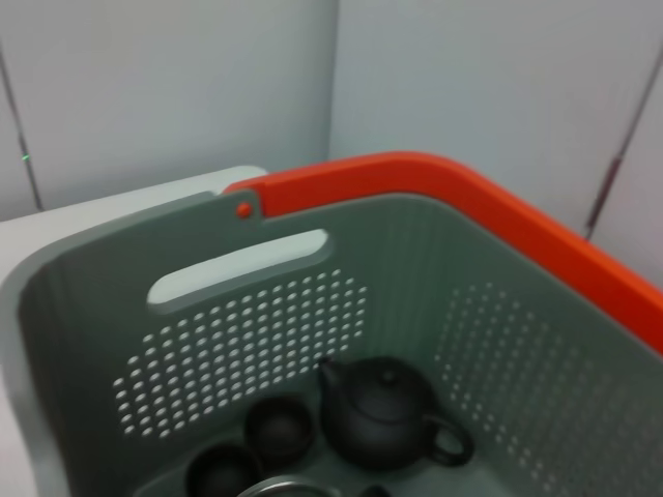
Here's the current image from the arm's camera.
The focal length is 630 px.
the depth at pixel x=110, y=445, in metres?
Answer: 0.358
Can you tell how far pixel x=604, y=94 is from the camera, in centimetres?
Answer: 42.3
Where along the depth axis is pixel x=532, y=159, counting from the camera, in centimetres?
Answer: 49.2
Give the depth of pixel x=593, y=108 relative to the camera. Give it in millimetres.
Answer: 433
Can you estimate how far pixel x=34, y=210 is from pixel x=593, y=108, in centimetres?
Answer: 53.8
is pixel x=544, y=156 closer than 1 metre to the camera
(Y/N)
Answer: Y.
